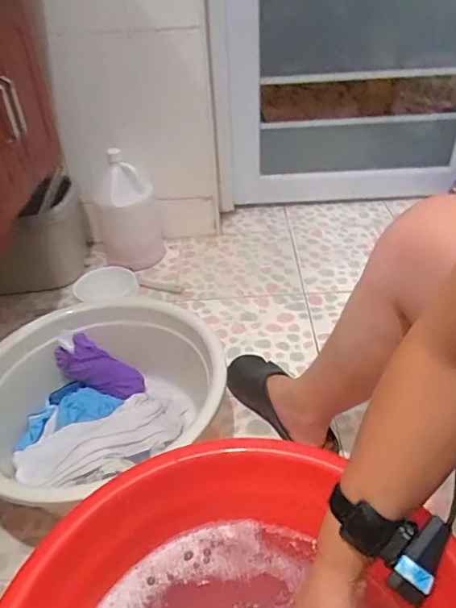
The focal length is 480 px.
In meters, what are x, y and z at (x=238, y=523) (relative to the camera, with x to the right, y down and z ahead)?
(0.014, 0.277, 0.603)

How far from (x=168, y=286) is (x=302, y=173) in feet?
1.610

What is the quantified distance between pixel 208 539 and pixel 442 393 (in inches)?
14.58

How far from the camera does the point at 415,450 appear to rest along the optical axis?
14.51 inches

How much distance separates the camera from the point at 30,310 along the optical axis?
107.7 cm

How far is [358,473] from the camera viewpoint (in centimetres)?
39.6

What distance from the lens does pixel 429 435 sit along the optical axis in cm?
36.4

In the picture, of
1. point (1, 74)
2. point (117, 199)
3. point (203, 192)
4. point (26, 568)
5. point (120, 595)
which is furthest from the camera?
point (203, 192)

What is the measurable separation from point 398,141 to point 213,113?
506 millimetres

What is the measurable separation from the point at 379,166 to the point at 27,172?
34.87 inches

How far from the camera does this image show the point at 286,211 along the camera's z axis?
1.333 metres

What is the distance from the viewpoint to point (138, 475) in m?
0.561

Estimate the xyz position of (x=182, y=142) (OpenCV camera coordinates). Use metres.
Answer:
(-0.109, -0.387, 1.145)

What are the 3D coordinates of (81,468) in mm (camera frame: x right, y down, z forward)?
(-212, 238, 692)

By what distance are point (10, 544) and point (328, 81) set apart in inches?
46.34

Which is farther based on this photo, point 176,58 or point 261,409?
point 176,58

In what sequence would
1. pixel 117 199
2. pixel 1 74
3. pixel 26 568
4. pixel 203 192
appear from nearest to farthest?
pixel 26 568 → pixel 1 74 → pixel 117 199 → pixel 203 192

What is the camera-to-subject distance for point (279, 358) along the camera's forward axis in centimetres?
91.4

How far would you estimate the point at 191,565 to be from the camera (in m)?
0.567

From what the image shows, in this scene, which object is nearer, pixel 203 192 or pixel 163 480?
pixel 163 480

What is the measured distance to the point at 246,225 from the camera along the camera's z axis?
1.277 meters

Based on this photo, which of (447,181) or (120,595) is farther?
(447,181)

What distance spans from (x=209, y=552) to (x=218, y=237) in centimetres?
81.0
